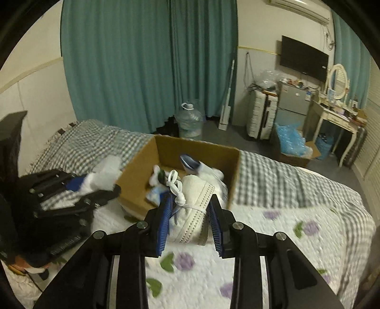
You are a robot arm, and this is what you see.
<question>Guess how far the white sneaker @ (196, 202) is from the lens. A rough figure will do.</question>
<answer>Roughly 106 millimetres from the viewpoint.</answer>
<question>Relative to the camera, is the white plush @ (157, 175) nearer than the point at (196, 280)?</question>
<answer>No.</answer>
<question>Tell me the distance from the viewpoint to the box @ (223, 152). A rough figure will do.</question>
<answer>Around 308 millimetres.</answer>
